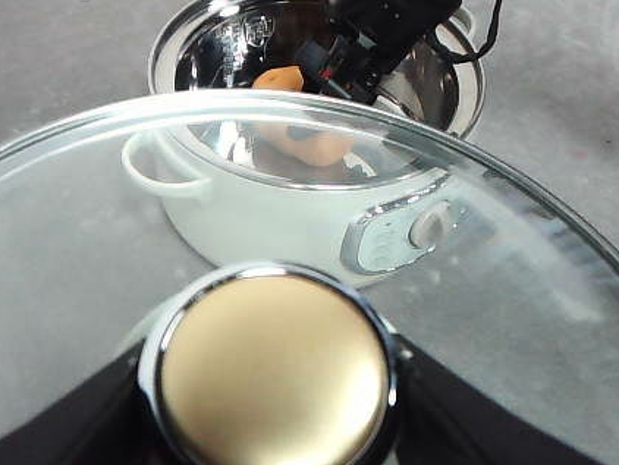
> As seen in the photo, which lies farther from the camera: the spot at pixel 112,383 or the potato at 282,78?
potato at 282,78
> Judge whether the spot at pixel 539,135 lies more than 0.5 m away from the camera. (Y/N)
Y.
> Tell me which of the spot at pixel 137,396 and the spot at pixel 37,9 is more distant from the lens.
spot at pixel 37,9
> If I'm looking through this camera, how far away is the spot at pixel 311,449, in m?
0.098
